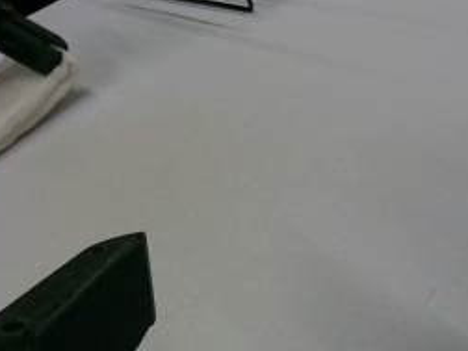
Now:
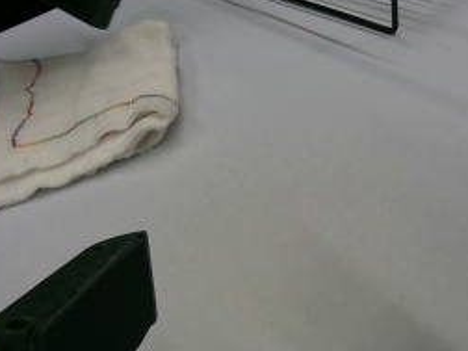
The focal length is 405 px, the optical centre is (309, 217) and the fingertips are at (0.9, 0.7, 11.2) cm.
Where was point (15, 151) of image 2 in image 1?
out of view
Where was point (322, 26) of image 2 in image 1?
[192, 12]
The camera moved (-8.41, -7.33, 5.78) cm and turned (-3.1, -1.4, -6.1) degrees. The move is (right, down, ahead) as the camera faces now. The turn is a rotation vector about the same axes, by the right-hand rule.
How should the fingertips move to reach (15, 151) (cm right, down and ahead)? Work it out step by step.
In image 1: out of view, so can't triangulate
Depth by eye ≈ 24.9 cm
Right of the camera = (x - centre x) * depth / focal length = (15 - 309) * 24.9 / 405 = -18.1 cm
Down from the camera = (y - centre y) * depth / focal length = (151 - 217) * 24.9 / 405 = -4.1 cm
From the fingertips = (right, down, depth) - fingertips = (-18.1, -4.1, 24.9) - (0.9, 0.7, 11.2) = (-19.0, -4.8, 13.7) cm
Between the fingers? no
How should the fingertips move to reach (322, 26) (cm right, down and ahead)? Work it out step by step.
In image 1: (192, 12)
Lens distortion: small
Corrected for the turn = (192, 12) rotated by (3.1, 1.4, 6.1) degrees = (223, -26)
Disparity in x = 223 - 322 = -99 px
Pixels from centre = 223 - 309 = -86 px
Depth = (focal length * move right - pixels from centre * move ahead) / disparity = (405 * (-8.41) - (-86) * 5.78) / (-99) = (-3406.05 - (-497.08)) / (-99) = -2908.97 / (-99) = 29.4 cm
Right of the camera = (x - centre x) * depth / focal length = (322 - 309) * 29.4 / 405 = 0.9 cm
Down from the camera = (y - centre y) * depth / focal length = (26 - 217) * 29.4 / 405 = -13.9 cm
From the fingertips = (right, down, depth) - fingertips = (0.9, -13.9, 29.4) - (0.9, 0.7, 11.2) = (0.0, -14.6, 18.2) cm
Between the fingers? no
